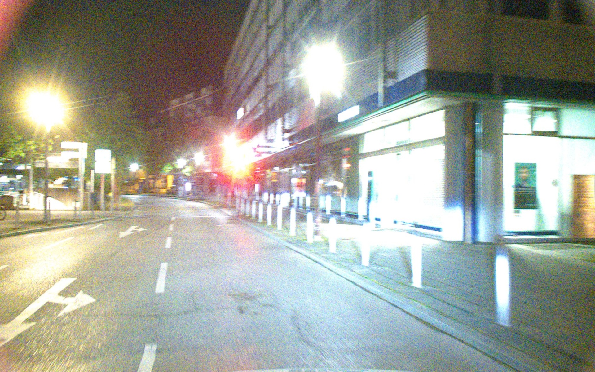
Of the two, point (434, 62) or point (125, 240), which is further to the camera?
point (125, 240)

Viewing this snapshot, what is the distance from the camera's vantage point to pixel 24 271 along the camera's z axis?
9.22 metres

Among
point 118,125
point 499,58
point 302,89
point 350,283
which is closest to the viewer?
point 350,283

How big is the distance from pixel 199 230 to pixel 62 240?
4.70 metres

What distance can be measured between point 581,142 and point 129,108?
39861 millimetres

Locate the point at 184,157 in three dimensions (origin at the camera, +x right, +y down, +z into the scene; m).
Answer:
(-16.68, -3.37, 70.68)

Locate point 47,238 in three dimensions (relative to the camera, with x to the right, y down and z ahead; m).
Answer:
(-7.94, 1.65, 15.56)

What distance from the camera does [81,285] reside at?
794cm

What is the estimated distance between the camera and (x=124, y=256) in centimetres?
1119

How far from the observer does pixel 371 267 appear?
8.83 meters

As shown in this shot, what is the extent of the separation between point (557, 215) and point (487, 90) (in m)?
4.10

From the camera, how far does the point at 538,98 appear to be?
12.3 meters

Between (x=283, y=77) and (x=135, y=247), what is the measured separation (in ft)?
49.3

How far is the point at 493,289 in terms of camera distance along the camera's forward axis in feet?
23.0

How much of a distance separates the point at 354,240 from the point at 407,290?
641 cm

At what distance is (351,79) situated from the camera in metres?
16.8

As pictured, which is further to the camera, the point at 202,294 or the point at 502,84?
the point at 502,84

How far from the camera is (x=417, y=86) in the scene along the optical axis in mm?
11932

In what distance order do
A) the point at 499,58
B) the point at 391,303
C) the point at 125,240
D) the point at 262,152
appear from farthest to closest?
the point at 262,152
the point at 125,240
the point at 499,58
the point at 391,303

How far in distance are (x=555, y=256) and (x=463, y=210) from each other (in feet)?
11.2

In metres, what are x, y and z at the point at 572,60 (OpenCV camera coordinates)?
(6.84, -2.96, 12.69)

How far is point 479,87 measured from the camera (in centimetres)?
1181

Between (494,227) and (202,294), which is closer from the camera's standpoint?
(202,294)
